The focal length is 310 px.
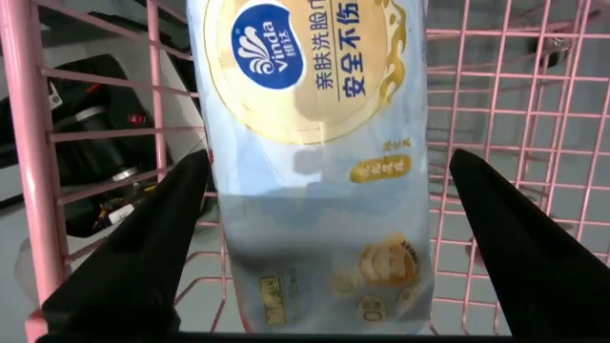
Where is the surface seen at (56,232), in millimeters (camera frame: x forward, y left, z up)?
(104, 82, -20)

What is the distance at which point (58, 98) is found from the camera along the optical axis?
664mm

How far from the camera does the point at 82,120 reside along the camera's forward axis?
2.132 ft

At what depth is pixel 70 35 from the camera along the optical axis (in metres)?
0.610

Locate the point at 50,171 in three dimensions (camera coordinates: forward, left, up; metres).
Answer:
(0.103, 0.084, 0.000)

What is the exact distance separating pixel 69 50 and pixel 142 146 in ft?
0.742

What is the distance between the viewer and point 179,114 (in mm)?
622

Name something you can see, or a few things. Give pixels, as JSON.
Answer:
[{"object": "pale pack", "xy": [315, 171]}]

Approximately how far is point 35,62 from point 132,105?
603 millimetres

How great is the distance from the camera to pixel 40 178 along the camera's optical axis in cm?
10.0

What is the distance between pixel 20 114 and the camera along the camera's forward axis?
97 millimetres

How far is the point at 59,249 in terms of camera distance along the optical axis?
0.106m

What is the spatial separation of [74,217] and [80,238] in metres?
0.104

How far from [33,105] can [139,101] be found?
59.3 cm

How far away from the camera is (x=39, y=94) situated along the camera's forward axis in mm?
100
